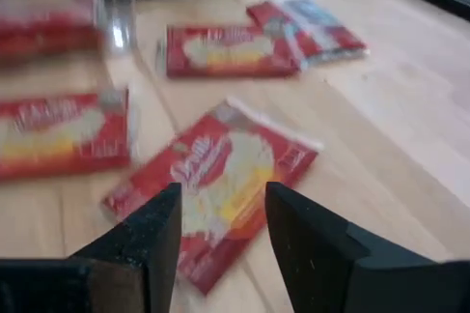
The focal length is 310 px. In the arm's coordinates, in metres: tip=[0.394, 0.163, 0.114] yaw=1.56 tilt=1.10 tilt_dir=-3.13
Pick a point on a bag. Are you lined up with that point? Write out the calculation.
Bag: pixel (214, 183)
Going straight down, the gripper lands at: (216, 297)
Error right in the picture ≈ 0.002 m
Error up in the picture ≈ 0.081 m
Picture right, in the arm's axes = (cos(yaw), sin(yaw)) = (cos(1.56), sin(1.56)) = (0.011, 1.000)
Picture up, in the arm's axes = (-sin(yaw), cos(yaw)) = (-1.000, 0.011)
Move = error right · picture right + error up · picture up = 0.002 · (0.011, 1.000) + 0.081 · (-1.000, 0.011) = (-0.081, 0.003) m
Target = tip + move = (0.394, 0.163) + (-0.081, 0.003) = (0.313, 0.166) m
Distance to move = √((-0.081)² + 0.003²) = 0.081 m
Lined up (within 0.02 m)? 0.081 ≥ 0.02, so no
